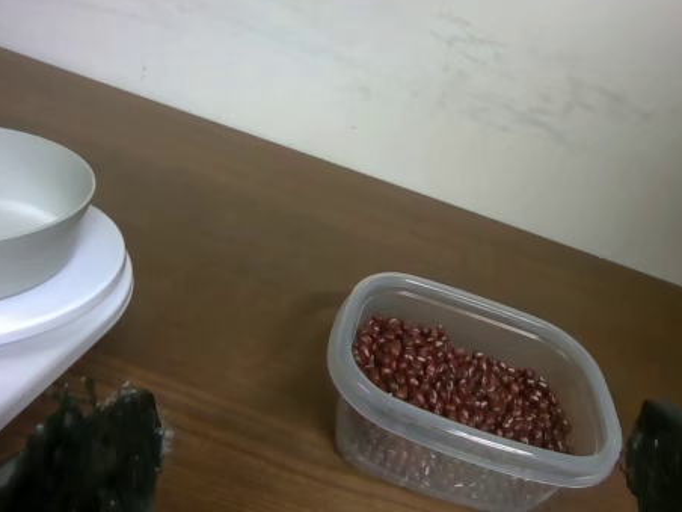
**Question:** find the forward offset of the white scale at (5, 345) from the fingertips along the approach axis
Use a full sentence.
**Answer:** Ignoring sideways offset, the white scale at (5, 345) is ahead of the fingertips along the tool axis by 12.3 centimetres.

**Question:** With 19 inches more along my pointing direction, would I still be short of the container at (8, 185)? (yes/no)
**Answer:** no

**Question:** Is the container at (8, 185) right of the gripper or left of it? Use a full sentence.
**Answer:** To reach the container at (8, 185), the hand has to go left.

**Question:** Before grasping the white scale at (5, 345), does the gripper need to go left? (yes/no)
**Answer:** yes

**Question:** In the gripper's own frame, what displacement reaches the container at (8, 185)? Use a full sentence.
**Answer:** The fingertips will meet the container at (8, 185) after a gripper-frame move of 23.9 centimetres left, 2.1 centimetres down and 20.6 centimetres forward.

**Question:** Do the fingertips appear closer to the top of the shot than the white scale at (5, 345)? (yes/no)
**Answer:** No.

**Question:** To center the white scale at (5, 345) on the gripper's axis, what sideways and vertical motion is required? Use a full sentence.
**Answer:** Aligning the claw with the white scale at (5, 345) in the tool frame takes 19.7 centimetres left and 7.6 centimetres down.

